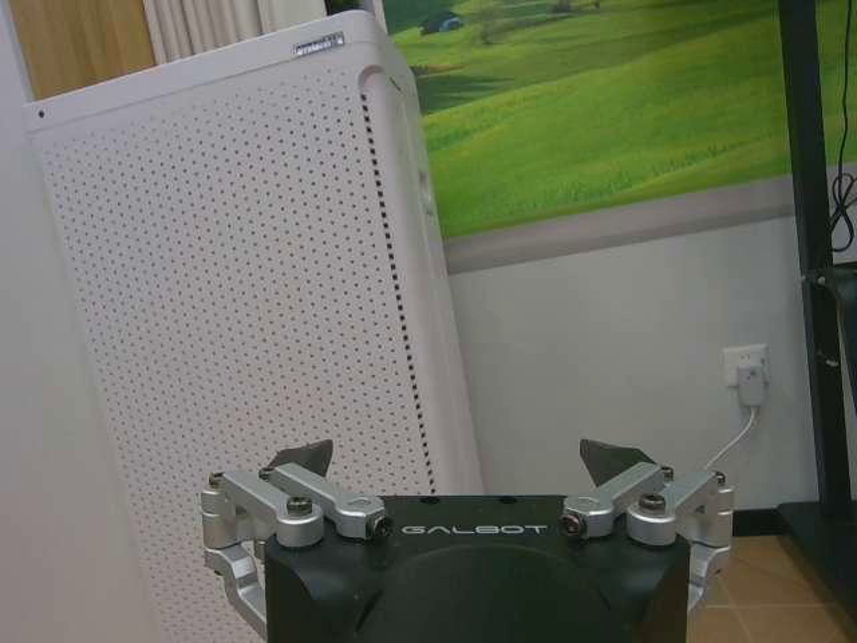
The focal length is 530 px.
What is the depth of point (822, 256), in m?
0.960
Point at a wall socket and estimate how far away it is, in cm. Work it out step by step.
Position in the image: (737, 355)
Edge pixels: (724, 367), (767, 362)
Size in pixels = sqrt((767 - 724)^2 + (367 - 362)^2) = 43 px
Real size: about 8.7 cm
Distance from the camera = focal length * real size / size in pixels = 530 * 8.7 / 43 = 107.2 cm
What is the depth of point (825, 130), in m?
1.035
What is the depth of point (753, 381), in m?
1.105
